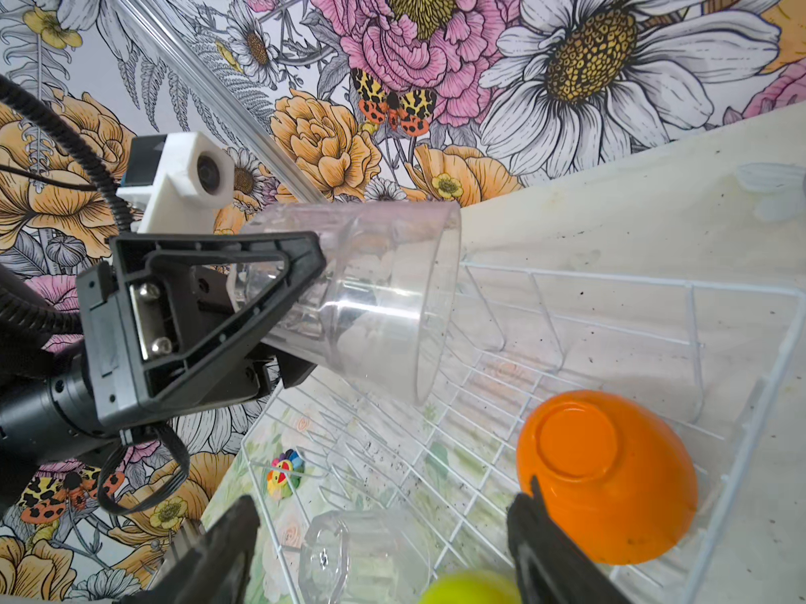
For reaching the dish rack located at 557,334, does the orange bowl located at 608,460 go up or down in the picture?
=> up
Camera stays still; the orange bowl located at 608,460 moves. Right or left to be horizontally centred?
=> left
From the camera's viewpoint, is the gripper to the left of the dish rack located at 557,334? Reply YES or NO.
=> YES
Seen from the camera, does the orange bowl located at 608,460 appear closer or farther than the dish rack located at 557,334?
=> closer
